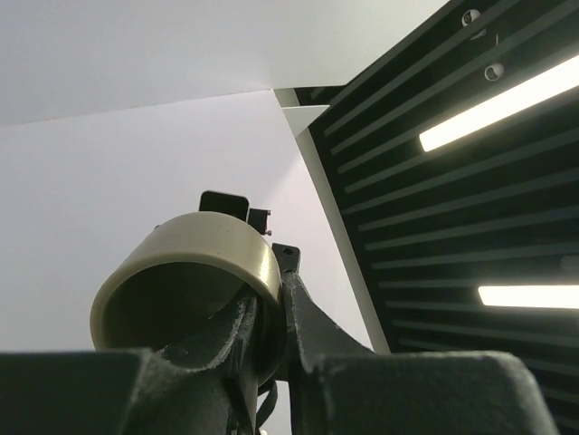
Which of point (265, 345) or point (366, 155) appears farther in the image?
point (366, 155)

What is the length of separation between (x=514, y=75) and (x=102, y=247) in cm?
184.5

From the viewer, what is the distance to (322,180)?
2.938 m

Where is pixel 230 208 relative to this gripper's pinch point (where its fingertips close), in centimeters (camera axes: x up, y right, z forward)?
(3.4, -4.7, 15.1)

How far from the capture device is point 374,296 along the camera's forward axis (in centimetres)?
286.5

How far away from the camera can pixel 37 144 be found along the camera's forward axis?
2.390 feet

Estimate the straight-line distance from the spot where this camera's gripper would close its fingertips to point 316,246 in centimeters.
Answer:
83.9

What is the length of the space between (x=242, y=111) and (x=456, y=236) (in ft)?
5.393

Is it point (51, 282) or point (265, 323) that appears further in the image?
point (51, 282)

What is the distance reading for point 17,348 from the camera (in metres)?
0.652

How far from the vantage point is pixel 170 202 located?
82.9cm

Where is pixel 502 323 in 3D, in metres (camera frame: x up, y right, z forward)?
(-0.601, 1.215, 2.047)

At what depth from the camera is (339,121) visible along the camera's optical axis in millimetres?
2687

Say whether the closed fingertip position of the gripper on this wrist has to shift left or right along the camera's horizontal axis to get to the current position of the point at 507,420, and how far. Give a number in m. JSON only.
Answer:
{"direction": "right", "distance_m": 0.027}

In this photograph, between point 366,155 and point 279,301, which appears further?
point 366,155

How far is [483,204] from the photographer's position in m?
1.934

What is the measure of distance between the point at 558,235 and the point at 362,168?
1308 mm

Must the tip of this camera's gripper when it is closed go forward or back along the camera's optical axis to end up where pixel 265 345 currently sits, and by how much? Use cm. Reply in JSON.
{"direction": "back", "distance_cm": 2.5}

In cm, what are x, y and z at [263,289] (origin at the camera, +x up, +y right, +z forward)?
(-2.3, -1.0, 11.7)

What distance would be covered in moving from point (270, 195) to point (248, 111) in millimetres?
240

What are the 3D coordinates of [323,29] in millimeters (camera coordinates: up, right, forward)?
(427, 63, 785)

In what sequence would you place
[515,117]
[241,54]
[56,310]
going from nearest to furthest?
[56,310]
[241,54]
[515,117]

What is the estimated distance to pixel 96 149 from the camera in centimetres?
77.8

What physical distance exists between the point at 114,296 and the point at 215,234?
0.137 feet

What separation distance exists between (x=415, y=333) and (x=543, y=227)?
1.230 meters

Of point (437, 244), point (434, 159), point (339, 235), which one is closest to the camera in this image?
point (434, 159)

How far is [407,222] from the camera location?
94.56 inches
